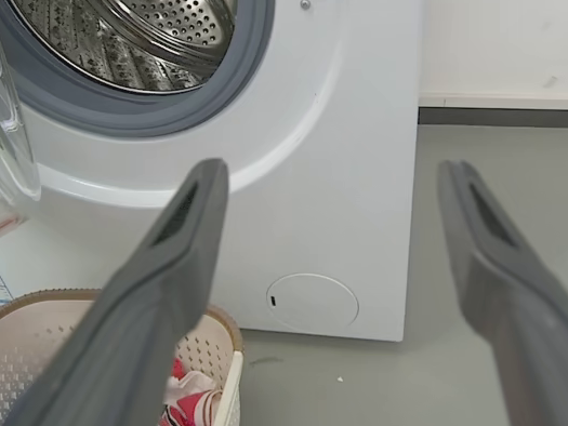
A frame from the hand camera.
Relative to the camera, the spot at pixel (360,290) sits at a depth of 64.0 cm.
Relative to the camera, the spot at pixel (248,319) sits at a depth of 71.2 cm.
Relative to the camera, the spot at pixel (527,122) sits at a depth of 107.9 cm.
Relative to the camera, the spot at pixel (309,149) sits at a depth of 52.0 cm.
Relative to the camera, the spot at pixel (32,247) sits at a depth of 69.6 cm.
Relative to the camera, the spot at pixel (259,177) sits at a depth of 55.5 cm.
